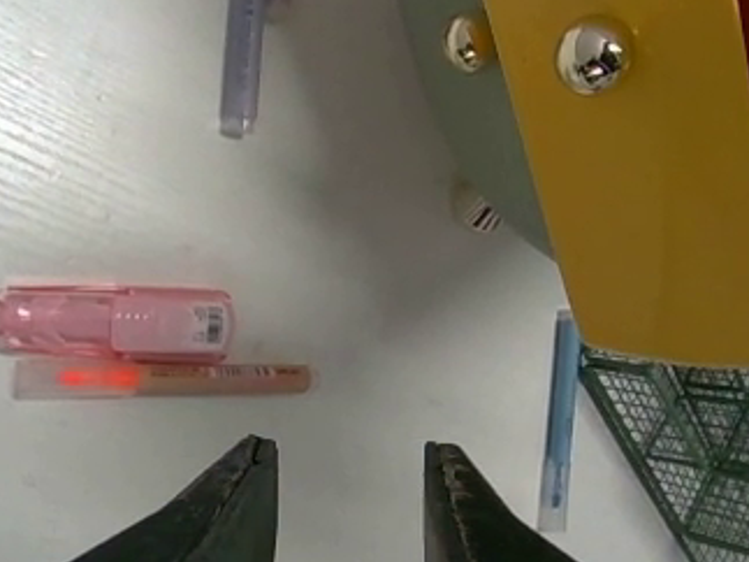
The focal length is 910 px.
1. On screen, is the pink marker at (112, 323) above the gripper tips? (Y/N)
Y.
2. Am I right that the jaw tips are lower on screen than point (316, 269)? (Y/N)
Y.
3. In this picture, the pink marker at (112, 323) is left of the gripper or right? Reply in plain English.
From the hand's current position, the pink marker at (112, 323) is to the left.
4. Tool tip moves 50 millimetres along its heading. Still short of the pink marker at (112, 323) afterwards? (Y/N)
Y
